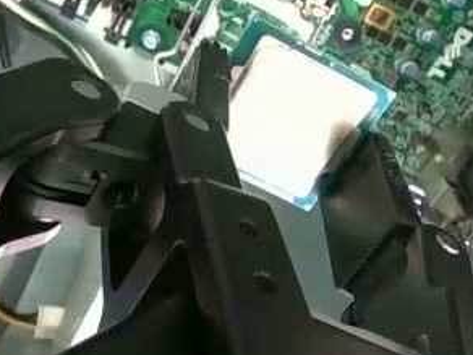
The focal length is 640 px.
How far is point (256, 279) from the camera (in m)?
0.080
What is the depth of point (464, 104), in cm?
30.5
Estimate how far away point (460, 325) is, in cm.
9.3
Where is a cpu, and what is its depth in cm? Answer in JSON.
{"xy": [294, 115], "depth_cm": 15.0}
